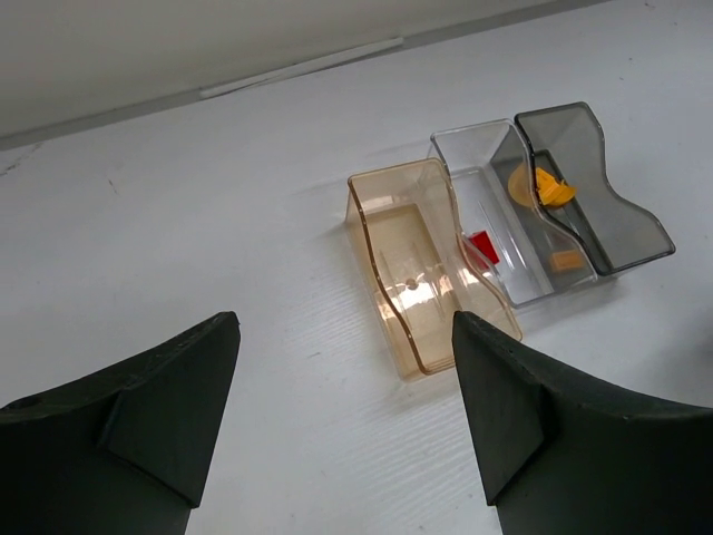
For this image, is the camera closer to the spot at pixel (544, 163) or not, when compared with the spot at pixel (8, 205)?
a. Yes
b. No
b
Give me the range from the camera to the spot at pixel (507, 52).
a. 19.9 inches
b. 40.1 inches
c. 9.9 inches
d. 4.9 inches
a
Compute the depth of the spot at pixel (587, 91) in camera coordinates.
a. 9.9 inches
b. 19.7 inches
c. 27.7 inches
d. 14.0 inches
b
